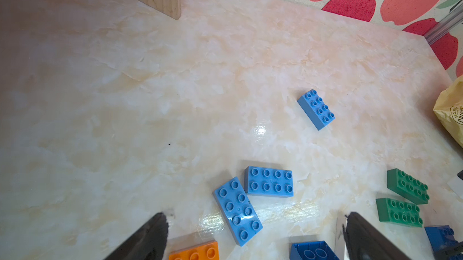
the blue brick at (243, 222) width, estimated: 3.2 centimeters.
